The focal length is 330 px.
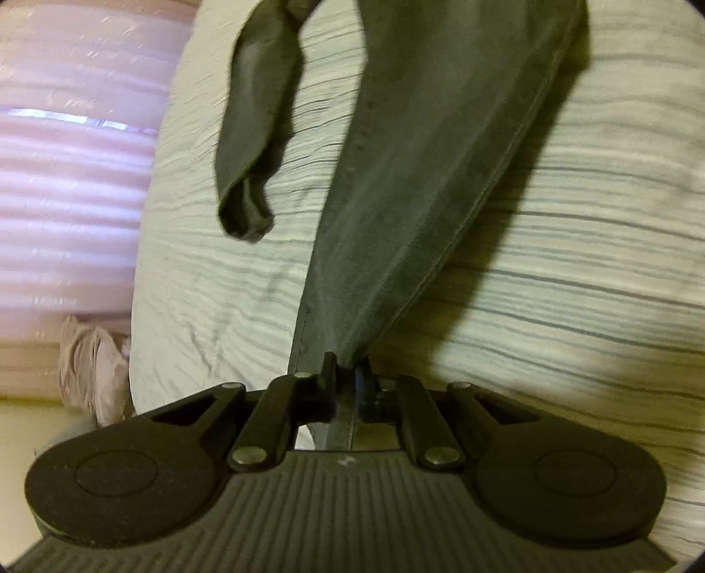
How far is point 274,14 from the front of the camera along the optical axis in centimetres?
33.1

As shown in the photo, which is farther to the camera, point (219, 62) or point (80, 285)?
point (80, 285)

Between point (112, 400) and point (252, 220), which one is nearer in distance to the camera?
point (252, 220)

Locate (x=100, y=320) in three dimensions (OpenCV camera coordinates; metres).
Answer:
(-1.308, 0.183, 1.378)

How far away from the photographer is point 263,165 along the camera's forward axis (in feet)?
1.166

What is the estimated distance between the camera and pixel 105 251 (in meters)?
1.381

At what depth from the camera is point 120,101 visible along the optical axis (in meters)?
1.268

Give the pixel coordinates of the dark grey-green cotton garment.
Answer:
(440, 154)

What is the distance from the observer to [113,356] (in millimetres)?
1130

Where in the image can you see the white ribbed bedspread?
(572, 308)

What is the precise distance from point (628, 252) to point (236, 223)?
37.8 centimetres

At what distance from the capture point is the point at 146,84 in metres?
1.337

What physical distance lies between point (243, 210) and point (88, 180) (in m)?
1.590

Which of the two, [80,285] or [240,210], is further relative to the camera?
[80,285]

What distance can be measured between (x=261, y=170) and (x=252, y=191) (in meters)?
0.027

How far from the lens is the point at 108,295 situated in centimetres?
140.8

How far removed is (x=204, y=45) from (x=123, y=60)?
3.781 feet

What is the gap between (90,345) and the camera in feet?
3.788

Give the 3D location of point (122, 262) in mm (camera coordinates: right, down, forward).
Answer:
(-1193, -123, 1451)
